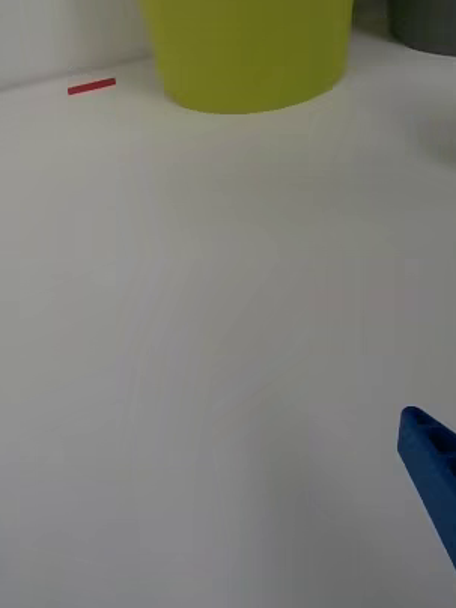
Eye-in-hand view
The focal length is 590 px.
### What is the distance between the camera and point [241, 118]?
17.4in

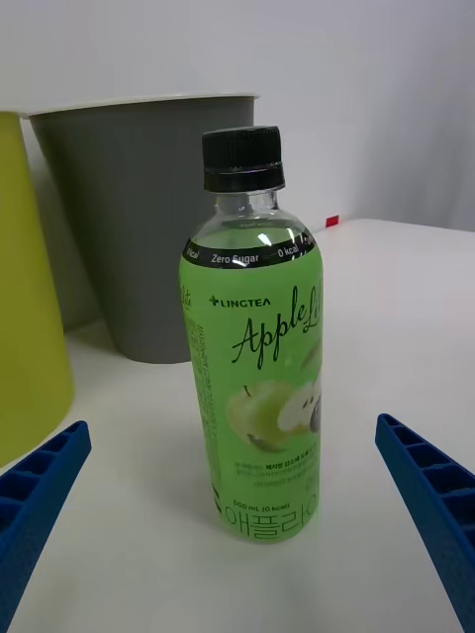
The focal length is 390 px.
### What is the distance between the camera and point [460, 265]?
21.7in

